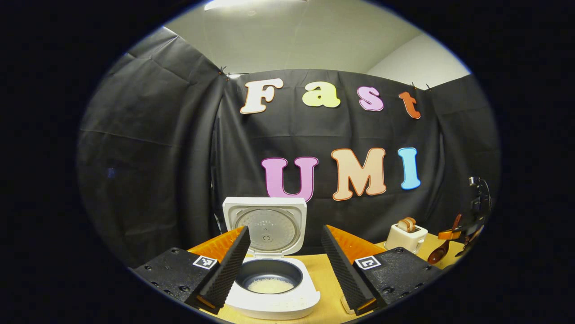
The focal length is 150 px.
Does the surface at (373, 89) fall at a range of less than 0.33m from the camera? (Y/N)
N.
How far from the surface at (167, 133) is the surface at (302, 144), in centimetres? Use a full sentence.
Measured in 3D, the distance from the surface at (302, 144) to the surface at (167, 133) is 68.8cm.
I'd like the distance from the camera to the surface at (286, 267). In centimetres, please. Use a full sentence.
Seen from the camera, the surface at (286, 267) lies at a depth of 32.7cm.
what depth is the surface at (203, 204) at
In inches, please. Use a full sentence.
The z-distance from the camera to the surface at (203, 204) is 25.3in.
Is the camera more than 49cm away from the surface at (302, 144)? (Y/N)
Y.
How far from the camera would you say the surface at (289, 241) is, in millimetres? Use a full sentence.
The surface at (289, 241) is at a depth of 383mm.
